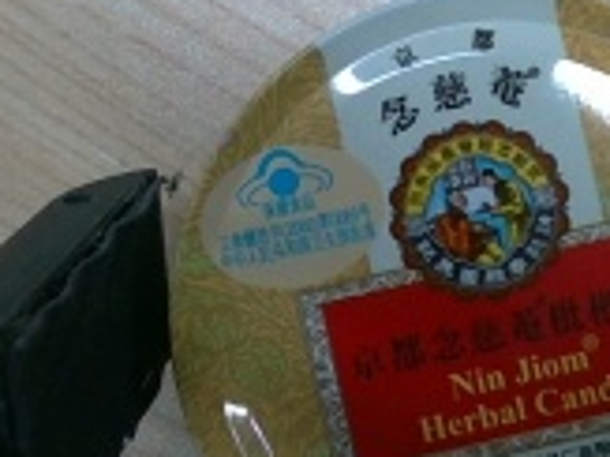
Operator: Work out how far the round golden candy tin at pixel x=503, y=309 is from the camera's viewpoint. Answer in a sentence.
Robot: The round golden candy tin at pixel x=503, y=309 lies at roughly 74 mm from the camera.
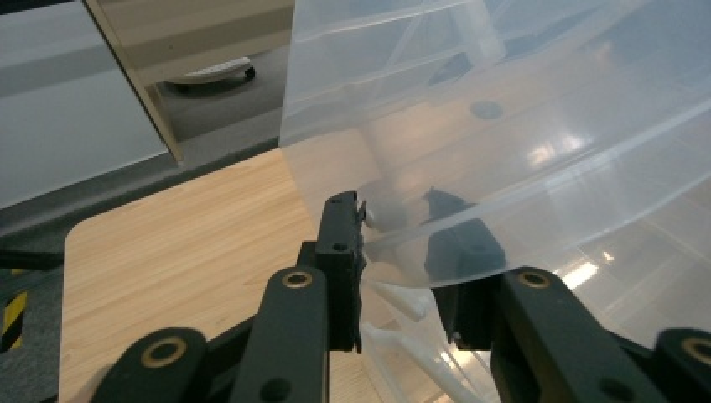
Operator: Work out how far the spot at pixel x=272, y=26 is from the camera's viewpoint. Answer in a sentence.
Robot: The spot at pixel x=272, y=26 lies at roughly 1314 mm from the camera.
